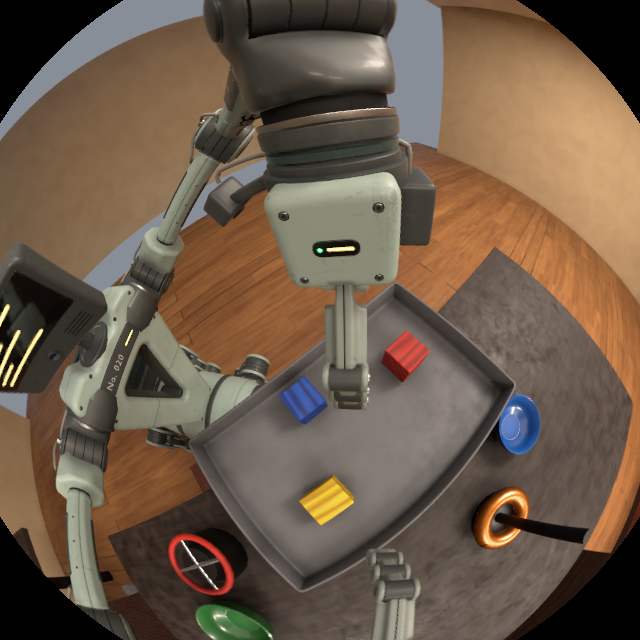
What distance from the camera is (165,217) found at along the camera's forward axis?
1.104ft

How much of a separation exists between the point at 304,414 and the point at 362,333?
24.2 centimetres

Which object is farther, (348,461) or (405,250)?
(405,250)

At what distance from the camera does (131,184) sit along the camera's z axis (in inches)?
86.30

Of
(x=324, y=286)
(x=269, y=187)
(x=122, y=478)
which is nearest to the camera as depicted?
(x=269, y=187)

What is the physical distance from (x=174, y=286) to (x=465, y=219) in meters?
2.873

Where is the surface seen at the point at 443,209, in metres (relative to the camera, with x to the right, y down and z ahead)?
(1.282, -1.147, 1.914)

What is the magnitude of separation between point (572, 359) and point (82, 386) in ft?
3.467

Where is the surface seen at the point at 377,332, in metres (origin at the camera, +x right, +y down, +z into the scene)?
(0.111, 0.024, 0.428)

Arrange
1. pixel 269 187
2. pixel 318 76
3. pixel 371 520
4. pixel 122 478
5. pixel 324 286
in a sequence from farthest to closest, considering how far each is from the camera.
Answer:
1. pixel 122 478
2. pixel 371 520
3. pixel 324 286
4. pixel 269 187
5. pixel 318 76

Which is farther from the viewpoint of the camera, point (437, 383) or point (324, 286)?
point (437, 383)

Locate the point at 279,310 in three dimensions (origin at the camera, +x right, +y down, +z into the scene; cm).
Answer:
(-26.0, -6.1, 143.4)

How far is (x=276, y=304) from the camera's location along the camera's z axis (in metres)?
1.464

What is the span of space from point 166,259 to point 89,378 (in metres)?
0.280

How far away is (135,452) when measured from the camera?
0.966 metres

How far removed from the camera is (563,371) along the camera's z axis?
1.004ft

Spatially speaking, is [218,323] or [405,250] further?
[405,250]

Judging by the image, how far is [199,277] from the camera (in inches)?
68.27

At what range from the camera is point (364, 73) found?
1.61 inches

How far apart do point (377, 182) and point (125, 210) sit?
4.278 metres

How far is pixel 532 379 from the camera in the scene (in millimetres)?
322

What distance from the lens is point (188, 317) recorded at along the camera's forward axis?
1.508 m

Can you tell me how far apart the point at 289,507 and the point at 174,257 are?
1.692 feet
